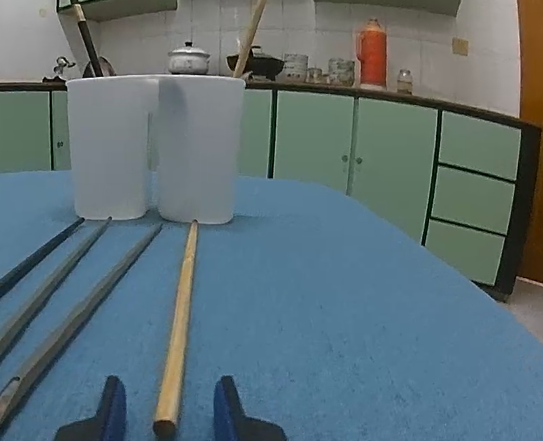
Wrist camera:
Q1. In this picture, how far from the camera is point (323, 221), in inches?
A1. 16.1 in

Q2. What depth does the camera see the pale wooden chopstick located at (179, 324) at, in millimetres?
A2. 165 mm

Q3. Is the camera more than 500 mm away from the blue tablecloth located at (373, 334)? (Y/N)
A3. N

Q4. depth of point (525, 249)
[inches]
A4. 81.2 in

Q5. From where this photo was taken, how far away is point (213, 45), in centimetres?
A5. 243.6 cm

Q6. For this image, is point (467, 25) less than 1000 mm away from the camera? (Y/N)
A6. N

